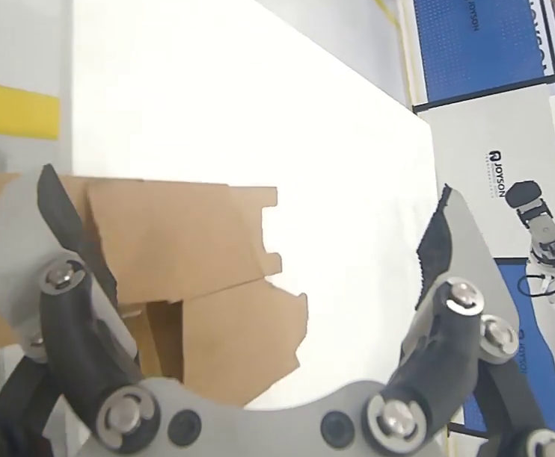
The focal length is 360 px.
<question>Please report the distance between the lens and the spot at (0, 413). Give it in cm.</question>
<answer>Approx. 8cm.</answer>
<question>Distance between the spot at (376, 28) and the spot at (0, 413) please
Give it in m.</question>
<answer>Approx. 3.16m.</answer>
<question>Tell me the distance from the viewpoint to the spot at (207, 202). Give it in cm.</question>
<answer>Approx. 25cm.</answer>
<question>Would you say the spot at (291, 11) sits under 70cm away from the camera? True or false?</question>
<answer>False.</answer>
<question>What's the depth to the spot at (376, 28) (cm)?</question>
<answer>Approx. 265cm.</answer>
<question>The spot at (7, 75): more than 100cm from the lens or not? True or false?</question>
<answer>False.</answer>
